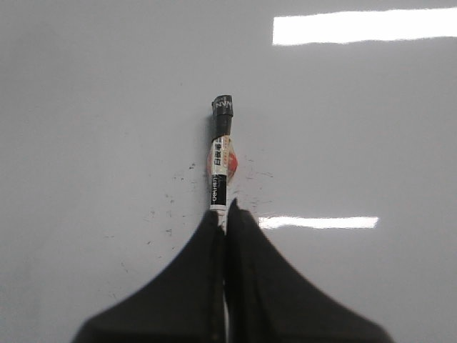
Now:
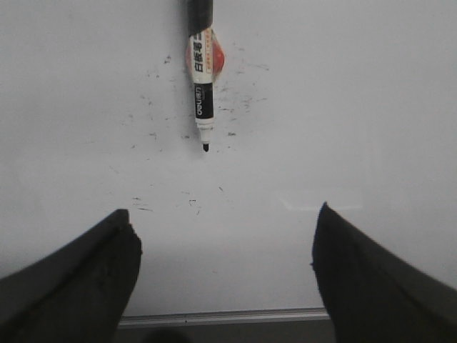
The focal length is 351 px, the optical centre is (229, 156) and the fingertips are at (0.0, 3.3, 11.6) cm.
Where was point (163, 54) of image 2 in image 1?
[189, 161]
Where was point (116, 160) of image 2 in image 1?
[129, 256]
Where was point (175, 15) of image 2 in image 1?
[202, 134]
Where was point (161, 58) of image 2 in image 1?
[187, 164]
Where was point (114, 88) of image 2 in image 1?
[144, 187]
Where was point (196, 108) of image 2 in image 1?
[211, 197]
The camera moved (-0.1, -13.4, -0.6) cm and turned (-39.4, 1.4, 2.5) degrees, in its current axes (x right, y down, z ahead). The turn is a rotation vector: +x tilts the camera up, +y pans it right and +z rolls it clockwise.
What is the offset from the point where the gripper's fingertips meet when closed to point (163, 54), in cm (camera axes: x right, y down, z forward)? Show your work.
Same point in image 1: (189, 161)
Lens distortion: small
With the camera's turn undone = (189, 161) rotated by (39.4, -1.4, -2.5) degrees = (161, -122)
Shift in y = -122 - 54 = -176 px
Pixels from centre = -122 - 156 = -278 px
Depth = (focal length * move down - pixels from centre * move ahead) / shift = (351 * (-13.4) - (-278) * (-0.6)) / (-176) = (-4703.4 - 166.8) / (-176) = -4870.2 / (-176) = 27.7 cm
Right of the camera = (x - centre x) * depth / focal length = (163 - 229) * 27.7 / 351 = -5.2 cm
Down from the camera = (y - centre y) * depth / focal length = (54 - 156) * 27.7 / 351 = -8.0 cm
From the fingertips = (right, down, depth) - fingertips = (-5.2, -8.0, 27.7) - (0.0, 3.3, 11.6) = (-5.2, -11.3, 16.1) cm
Would closing now pinch that exact spot? no
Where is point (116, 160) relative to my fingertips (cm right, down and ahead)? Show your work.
Same point in image 1: (129, 256)
Lens distortion: small
With the camera's turn undone = (129, 256) rotated by (39.4, -1.4, -2.5) degrees = (114, 8)
Shift in y = 8 - 160 = -152 px
Pixels from centre = 8 - 156 = -148 px
Depth = (focal length * move down - pixels from centre * move ahead) / shift = (351 * (-13.4) - (-148) * (-0.6)) / (-152) = (-4703.4 - 88.8) / (-152) = -4792.2 / (-152) = 31.5 cm
Right of the camera = (x - centre x) * depth / focal length = (116 - 229) * 31.5 / 351 = -10.1 cm
Down from the camera = (y - centre y) * depth / focal length = (160 - 156) * 31.5 / 351 = 0.4 cm
From the fingertips = (right, down, depth) - fingertips = (-10.1, 0.4, 31.5) - (0.0, 3.3, 11.6) = (-10.1, -2.9, 19.9) cm
Would closing now pinch that exact spot? no
